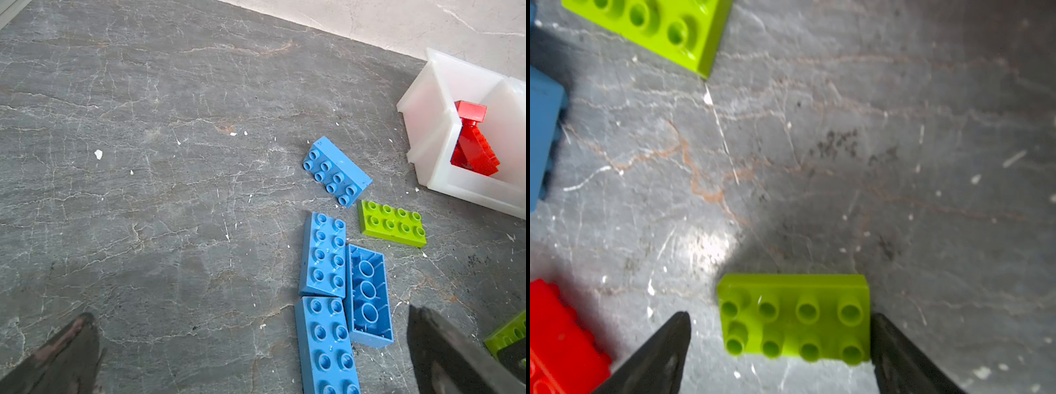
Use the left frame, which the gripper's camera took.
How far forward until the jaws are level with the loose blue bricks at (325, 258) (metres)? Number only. 0.132
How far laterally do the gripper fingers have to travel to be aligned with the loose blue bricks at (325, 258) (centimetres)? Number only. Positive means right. 5.7
